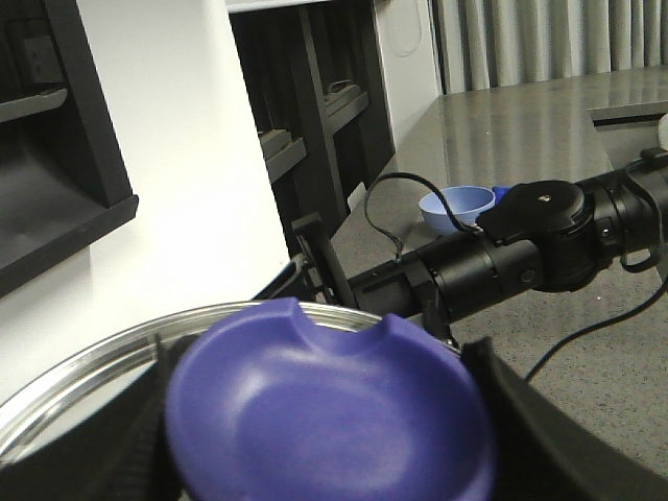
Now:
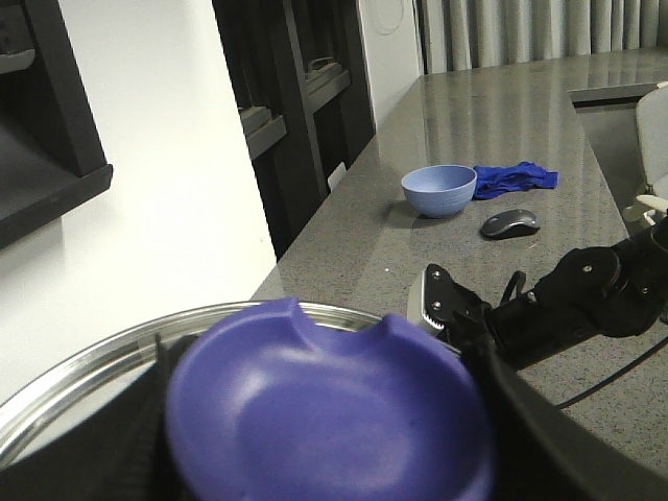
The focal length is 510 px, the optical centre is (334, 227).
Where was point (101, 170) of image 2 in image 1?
[127, 201]
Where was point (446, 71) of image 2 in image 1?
[464, 91]
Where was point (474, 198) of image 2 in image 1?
hidden
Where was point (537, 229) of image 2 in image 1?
hidden
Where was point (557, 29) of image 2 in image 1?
[576, 47]
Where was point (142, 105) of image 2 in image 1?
[167, 136]
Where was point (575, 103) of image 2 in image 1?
[596, 122]
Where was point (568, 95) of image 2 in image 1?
[588, 113]
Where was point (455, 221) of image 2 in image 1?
hidden
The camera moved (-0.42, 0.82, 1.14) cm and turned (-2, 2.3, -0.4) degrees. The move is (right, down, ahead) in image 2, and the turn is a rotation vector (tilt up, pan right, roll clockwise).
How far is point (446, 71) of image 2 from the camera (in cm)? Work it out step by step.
Match in image 1: (464, 91)
Lens distortion: small
Corrected for the turn = (464, 91) rotated by (2, -2.3, 0.4) degrees = (445, 74)
Shift in y = 74 − 71 = 3 px, too small to triangulate
Estimated depth ≈ 248.4 cm
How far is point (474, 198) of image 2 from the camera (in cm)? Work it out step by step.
Match in image 1: hidden, so can't triangulate
Estimated depth ≈ 105.2 cm
